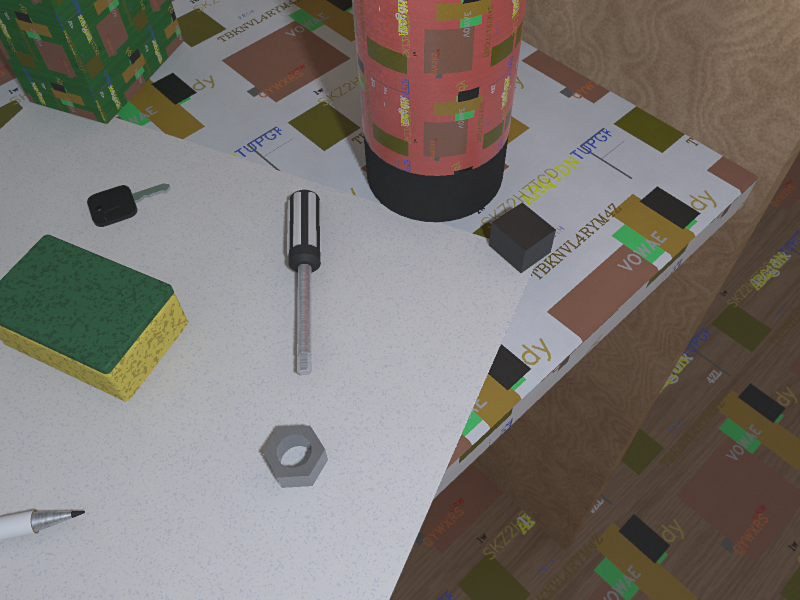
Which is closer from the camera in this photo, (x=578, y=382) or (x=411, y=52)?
(x=411, y=52)

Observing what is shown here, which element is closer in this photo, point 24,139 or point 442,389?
point 442,389

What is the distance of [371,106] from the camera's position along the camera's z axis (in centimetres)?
39.5

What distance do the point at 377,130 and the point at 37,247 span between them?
195mm

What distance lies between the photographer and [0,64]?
544 millimetres

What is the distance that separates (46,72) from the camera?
48.1 cm

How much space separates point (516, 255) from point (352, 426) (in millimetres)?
135

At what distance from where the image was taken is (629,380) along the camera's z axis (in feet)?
2.316

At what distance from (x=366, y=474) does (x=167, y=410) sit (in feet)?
0.360

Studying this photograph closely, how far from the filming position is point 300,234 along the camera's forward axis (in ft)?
1.365

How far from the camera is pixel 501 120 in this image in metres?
0.401

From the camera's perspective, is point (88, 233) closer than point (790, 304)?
Yes

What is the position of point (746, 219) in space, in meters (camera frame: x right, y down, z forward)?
(0.233, -0.054, 0.488)

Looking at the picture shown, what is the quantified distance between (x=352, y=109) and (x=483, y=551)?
2.662 feet

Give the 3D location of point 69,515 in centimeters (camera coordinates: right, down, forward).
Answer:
(-15.4, 10.0, 33.7)

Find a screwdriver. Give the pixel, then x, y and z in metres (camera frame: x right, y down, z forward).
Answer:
[304, 264], at (-0.054, -0.020, 0.410)

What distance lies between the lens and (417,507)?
13.50 inches

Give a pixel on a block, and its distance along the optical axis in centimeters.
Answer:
[521, 237], 40.7 centimeters

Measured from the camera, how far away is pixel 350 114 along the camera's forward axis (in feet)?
1.651
